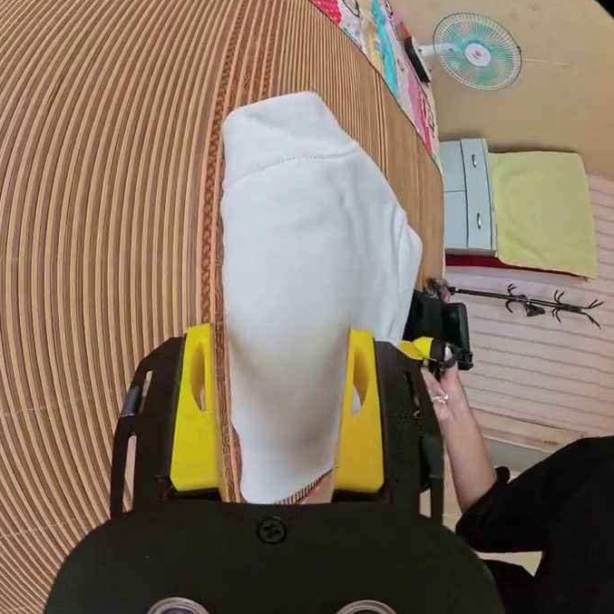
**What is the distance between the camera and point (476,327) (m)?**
2.20

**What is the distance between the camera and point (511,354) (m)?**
1.99

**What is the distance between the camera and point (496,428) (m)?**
2.08

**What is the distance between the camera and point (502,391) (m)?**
2.09

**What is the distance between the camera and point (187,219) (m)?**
0.17

